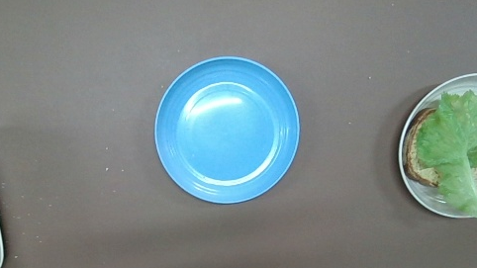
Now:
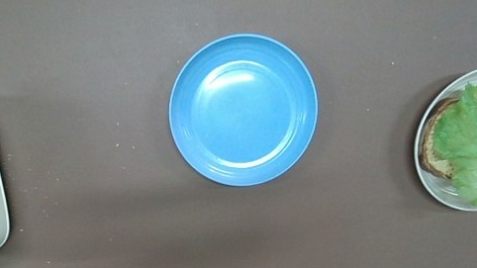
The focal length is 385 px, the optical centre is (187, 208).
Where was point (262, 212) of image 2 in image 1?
[253, 228]
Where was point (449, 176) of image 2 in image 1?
[436, 184]
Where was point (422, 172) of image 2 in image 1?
[408, 181]
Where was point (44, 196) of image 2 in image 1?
[37, 222]
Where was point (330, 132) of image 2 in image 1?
[314, 146]
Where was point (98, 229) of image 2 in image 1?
[91, 253]
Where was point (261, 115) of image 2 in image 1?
[245, 133]
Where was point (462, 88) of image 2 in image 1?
[439, 97]
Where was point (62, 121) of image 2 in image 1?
[53, 148]
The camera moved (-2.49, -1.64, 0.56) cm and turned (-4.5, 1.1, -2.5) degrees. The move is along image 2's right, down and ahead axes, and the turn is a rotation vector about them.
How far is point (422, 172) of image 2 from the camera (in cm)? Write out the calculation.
Same point in image 1: (408, 181)
Lens distortion: small
Without the rotation = (408, 181) rotated by (4.5, -1.1, 2.5) degrees = (402, 160)
Disparity in x = 402 - 422 = -20 px
Pixels from centre = 402 - 187 = 215 px
Depth = (focal length × move right - pixels from centre × move ahead) / disparity = (385 × (-2.49) - 215 × 0.56) / (-20) = (-958.65 - 120.4) / (-20) = -1079.05 / (-20) = 54.0 cm
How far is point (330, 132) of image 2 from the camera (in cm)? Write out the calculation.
Same point in image 1: (314, 146)
Lens distortion: small
Without the rotation = (314, 146) rotated by (4.5, -1.1, 2.5) degrees = (311, 121)
Disparity in x = 311 - 330 = -19 px
Pixels from centre = 311 - 187 = 124 px
Depth = (focal length × move right - pixels from centre × move ahead) / disparity = (385 × (-2.49) - 124 × 0.56) / (-19) = (-958.65 - 69.44) / (-19) = -1028.09 / (-19) = 54.1 cm
